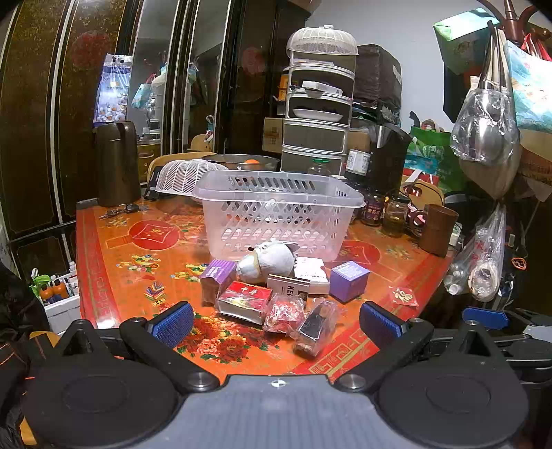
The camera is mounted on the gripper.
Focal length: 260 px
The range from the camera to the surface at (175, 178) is 59.9 cm.
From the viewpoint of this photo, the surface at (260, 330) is 30.5 cm away.
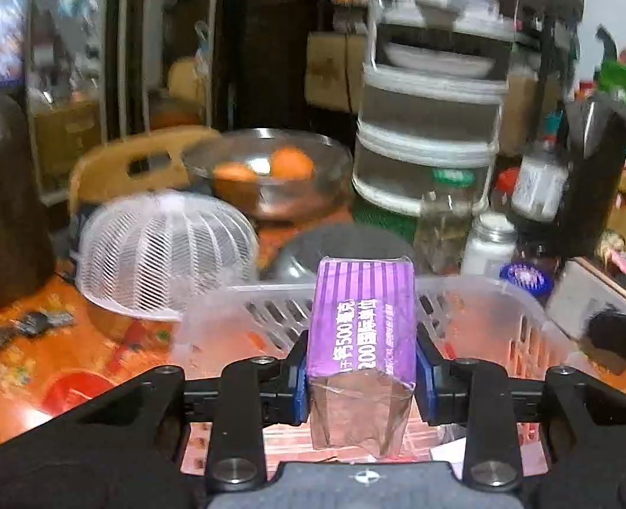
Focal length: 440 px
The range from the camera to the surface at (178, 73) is 215.0 cm.
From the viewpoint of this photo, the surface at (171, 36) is 214.7 cm away.
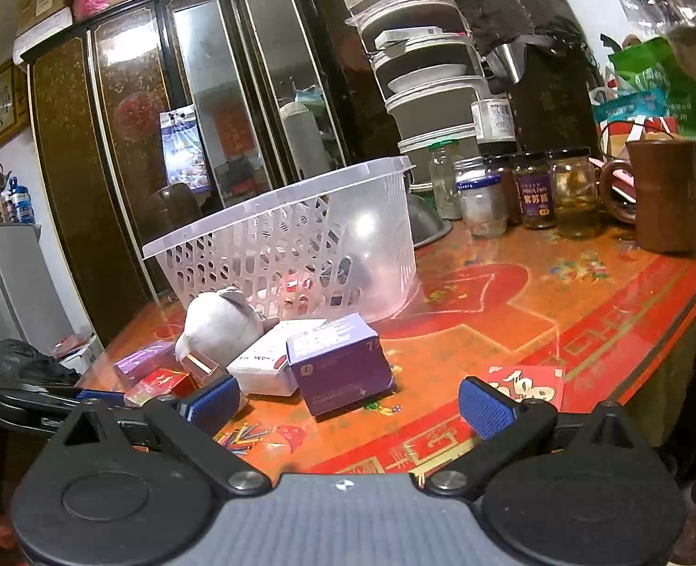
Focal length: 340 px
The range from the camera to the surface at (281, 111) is 125.8 cm.
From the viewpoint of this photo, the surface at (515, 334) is 21.4 cm away.
